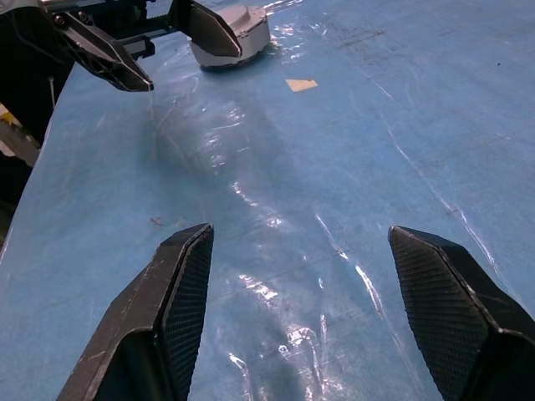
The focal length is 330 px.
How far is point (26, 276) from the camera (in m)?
0.24
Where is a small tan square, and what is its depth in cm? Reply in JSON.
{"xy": [301, 84], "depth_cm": 32.5}
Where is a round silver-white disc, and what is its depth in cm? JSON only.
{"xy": [257, 35], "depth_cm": 34.8}
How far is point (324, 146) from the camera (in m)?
0.26
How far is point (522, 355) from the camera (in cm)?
5.8
